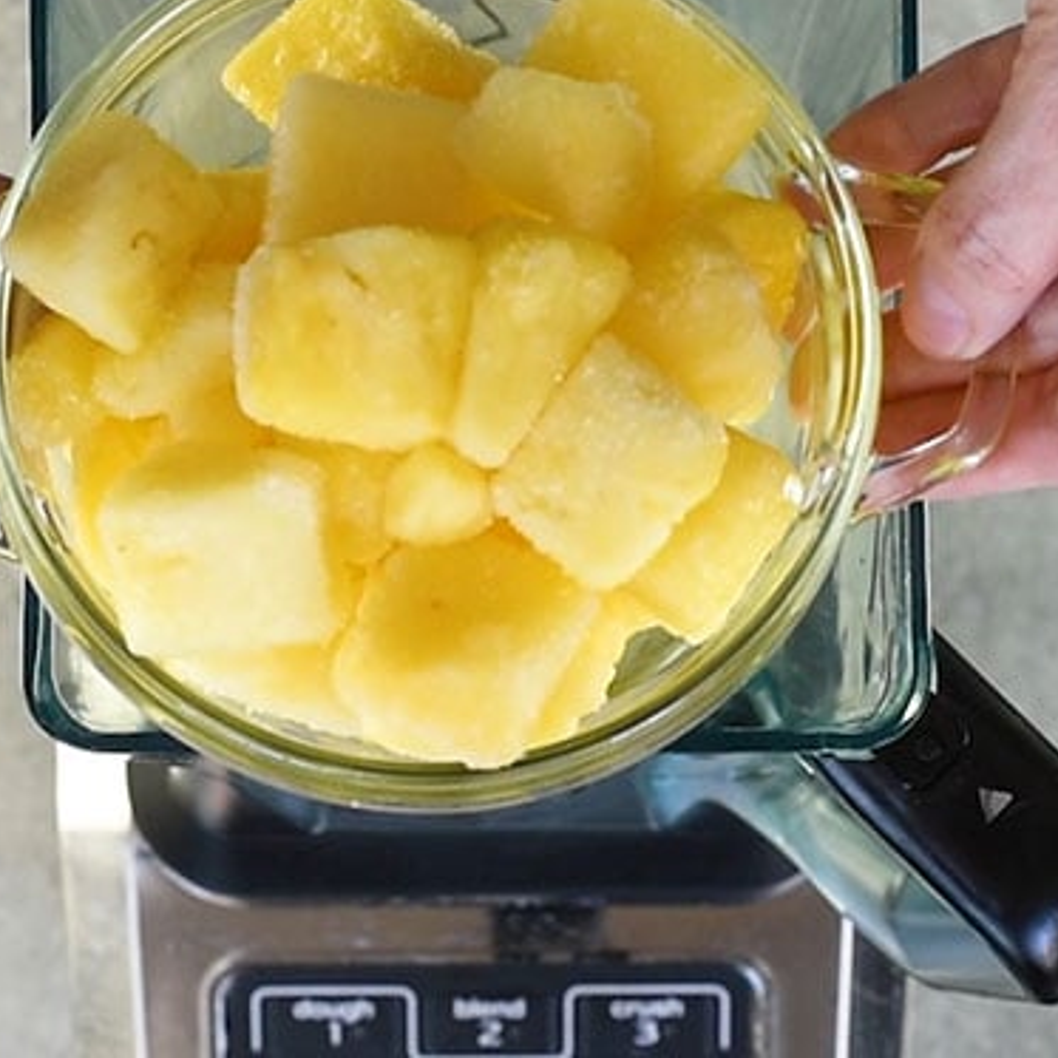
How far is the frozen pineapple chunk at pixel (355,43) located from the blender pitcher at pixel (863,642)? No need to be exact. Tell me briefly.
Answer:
Best guess: 161 millimetres.
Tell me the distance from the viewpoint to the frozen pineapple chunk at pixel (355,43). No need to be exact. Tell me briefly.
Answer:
602 millimetres, roughly.
